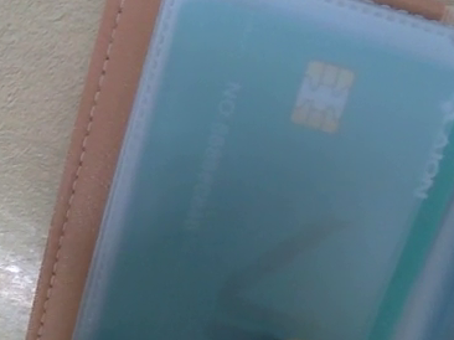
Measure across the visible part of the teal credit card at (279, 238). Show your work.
True span ≈ 5.6 cm
Opposite edges: (113, 188), (413, 279)
Span in the image = √((413 - 113)² + (279 - 188)²) = 313 px
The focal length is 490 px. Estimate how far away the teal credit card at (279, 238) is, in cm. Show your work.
Depth = focal length × true span / span in the image = 490 × 5.6 / 313 = 8.8 cm
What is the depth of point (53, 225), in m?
0.104
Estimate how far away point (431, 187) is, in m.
0.083
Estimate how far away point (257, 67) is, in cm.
8.2
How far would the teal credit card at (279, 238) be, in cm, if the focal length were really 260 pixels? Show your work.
Depth = focal length × true span / span in the image = 260 × 5.6 / 313 = 4.7 cm
